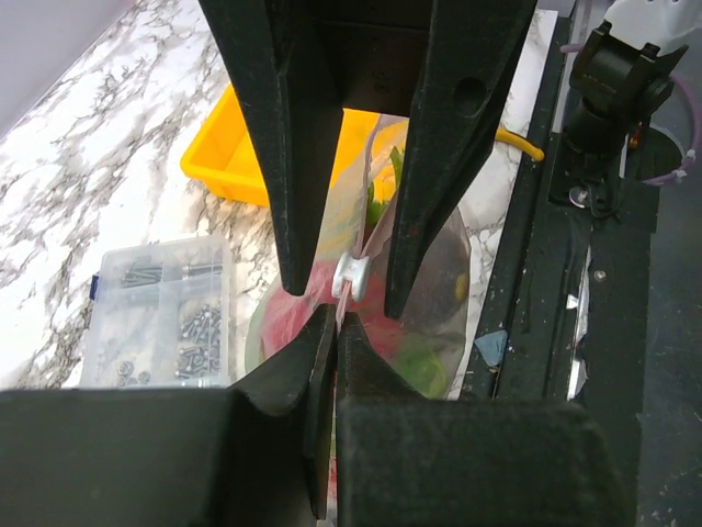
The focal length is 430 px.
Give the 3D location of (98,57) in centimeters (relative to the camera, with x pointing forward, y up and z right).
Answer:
(69.3, 34.4, -41.7)

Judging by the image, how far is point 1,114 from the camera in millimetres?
624

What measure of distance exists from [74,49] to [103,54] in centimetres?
5.0

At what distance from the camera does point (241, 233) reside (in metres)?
0.504

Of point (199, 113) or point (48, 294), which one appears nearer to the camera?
point (48, 294)

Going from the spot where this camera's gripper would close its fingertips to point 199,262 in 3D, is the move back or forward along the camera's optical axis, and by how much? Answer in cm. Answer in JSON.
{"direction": "forward", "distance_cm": 30.1}

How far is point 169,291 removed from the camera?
45.4cm

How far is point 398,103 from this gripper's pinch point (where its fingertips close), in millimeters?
85

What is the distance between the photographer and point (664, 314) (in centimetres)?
41.6

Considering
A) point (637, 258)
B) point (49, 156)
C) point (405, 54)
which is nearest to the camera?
point (405, 54)

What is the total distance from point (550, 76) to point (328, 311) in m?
0.598

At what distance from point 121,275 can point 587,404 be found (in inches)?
18.53

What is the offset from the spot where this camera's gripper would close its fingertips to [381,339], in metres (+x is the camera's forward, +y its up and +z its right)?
(0.026, -0.010, 0.017)

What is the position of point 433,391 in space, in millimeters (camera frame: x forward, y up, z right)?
(214, -61, 40)

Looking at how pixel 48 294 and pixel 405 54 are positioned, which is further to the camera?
pixel 48 294

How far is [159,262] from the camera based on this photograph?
446 mm

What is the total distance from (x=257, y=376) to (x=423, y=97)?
7.6cm

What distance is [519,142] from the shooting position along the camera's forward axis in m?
0.517

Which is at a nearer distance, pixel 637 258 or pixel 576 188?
pixel 637 258

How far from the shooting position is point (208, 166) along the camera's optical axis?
1.694 ft

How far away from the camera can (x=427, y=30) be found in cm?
12.2

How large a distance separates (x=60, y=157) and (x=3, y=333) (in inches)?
10.10

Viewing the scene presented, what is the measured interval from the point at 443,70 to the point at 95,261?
1.701ft

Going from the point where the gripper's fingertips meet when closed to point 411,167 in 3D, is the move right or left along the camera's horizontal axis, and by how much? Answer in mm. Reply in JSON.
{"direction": "right", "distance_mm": 22}

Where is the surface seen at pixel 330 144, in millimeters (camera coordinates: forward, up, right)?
(160, 46, -9)

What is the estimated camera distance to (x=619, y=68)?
397mm

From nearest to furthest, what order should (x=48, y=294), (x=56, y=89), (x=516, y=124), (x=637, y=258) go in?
(x=637, y=258), (x=48, y=294), (x=516, y=124), (x=56, y=89)
